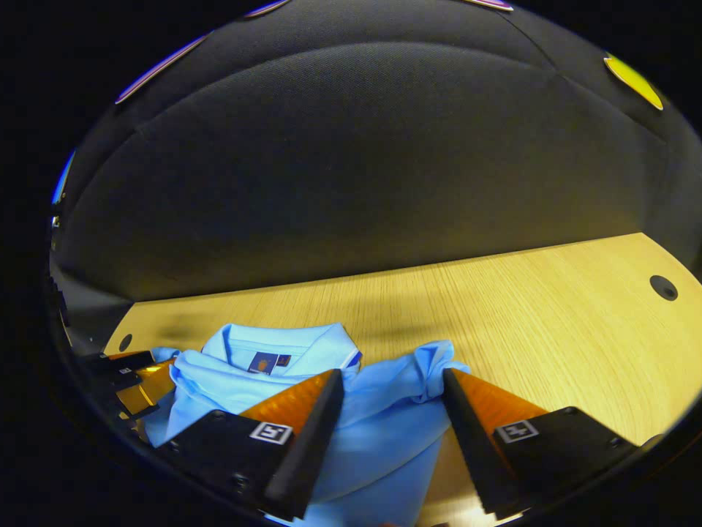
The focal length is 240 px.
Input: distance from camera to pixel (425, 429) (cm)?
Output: 9.7
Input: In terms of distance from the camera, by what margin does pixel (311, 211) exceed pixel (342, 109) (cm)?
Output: 6.4
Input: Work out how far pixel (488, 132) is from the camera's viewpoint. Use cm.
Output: 12.1
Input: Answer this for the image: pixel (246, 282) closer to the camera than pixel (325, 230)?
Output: No.
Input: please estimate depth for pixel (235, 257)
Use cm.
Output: 23.2
